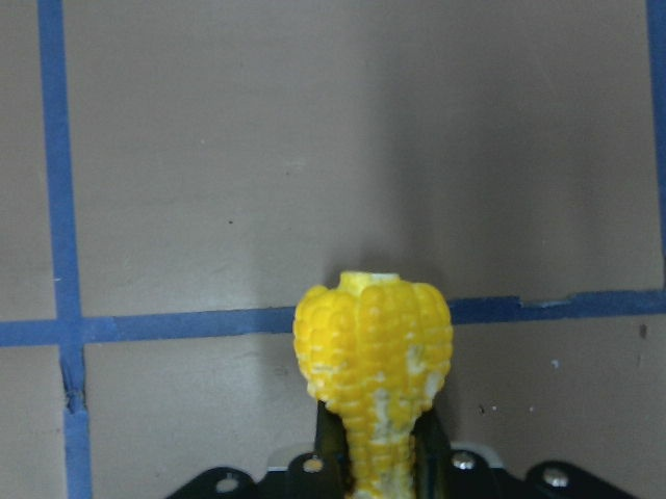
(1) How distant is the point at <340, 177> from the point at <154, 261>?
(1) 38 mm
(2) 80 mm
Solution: 2
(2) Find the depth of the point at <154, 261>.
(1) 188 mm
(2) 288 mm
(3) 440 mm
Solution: 1
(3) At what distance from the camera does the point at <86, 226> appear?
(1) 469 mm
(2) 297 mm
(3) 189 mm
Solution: 3
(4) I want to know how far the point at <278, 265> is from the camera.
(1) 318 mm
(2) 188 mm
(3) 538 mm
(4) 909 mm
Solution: 2
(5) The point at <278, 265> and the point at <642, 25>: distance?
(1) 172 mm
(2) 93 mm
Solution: 1
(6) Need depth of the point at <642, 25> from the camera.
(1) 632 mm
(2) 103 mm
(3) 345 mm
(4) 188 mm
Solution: 4
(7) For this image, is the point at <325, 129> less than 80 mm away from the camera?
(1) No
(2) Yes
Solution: 1
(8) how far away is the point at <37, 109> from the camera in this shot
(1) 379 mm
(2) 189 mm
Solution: 2
